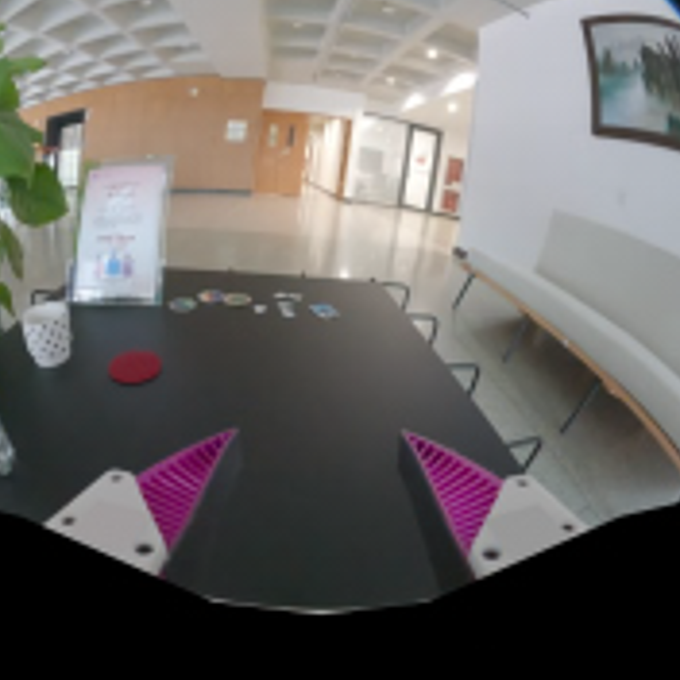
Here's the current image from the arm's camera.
[request] Give me the depth of the red round coaster. No need to be exact.
[reply] 45 cm
[request] Give the pixel coordinates of the white sign stand.
[reply] (121, 233)
[request] What's the depth of the white cup in this frame? No need to be exact.
[reply] 36 cm
